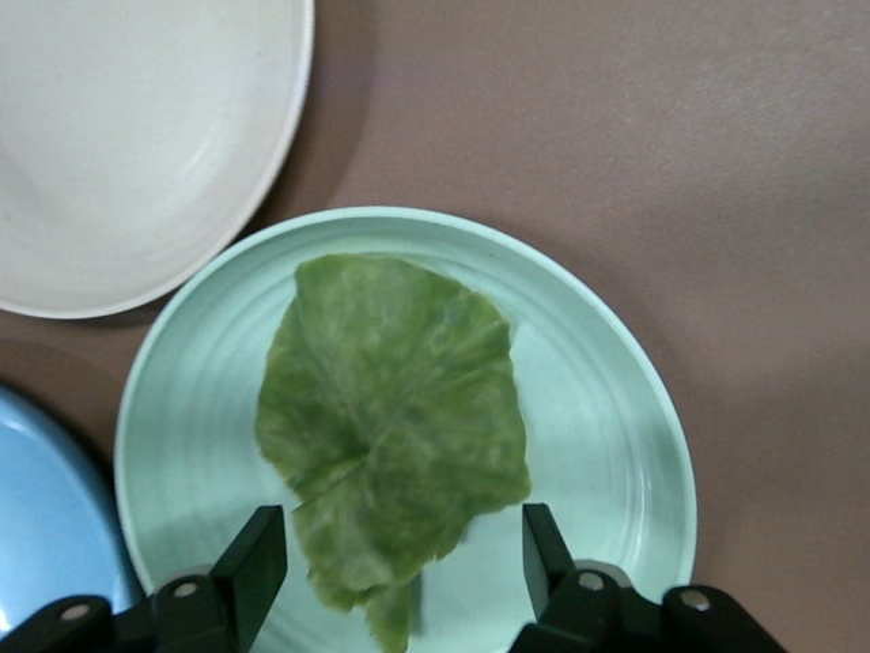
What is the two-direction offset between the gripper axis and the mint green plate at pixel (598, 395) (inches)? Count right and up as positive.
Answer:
2.4, 1.5
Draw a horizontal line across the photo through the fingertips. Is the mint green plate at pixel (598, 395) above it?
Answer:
yes
